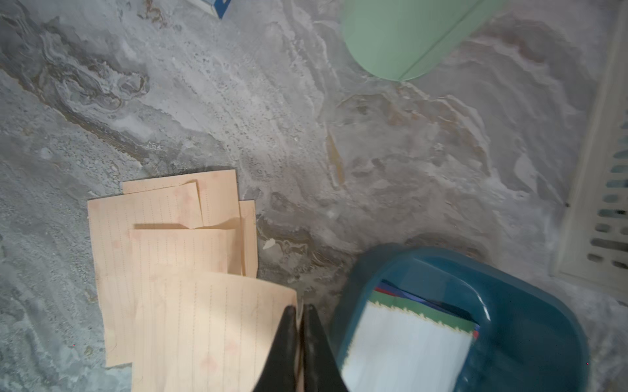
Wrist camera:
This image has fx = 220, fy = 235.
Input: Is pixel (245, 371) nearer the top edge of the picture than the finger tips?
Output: No
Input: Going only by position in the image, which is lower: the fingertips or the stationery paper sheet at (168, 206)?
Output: The fingertips
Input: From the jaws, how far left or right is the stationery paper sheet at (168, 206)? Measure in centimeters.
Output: Left: 12.0 cm
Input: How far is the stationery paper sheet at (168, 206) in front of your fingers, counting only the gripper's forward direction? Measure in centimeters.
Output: 10.7 cm
